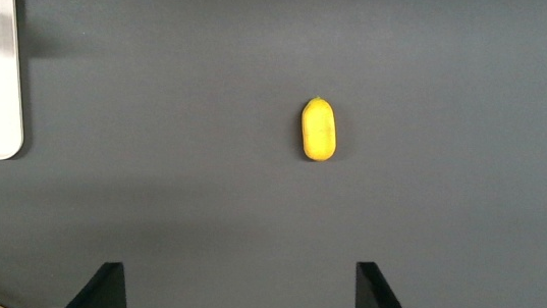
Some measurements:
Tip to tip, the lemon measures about 88 millimetres.
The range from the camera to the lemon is 531 millimetres.
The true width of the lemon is 47 millimetres.
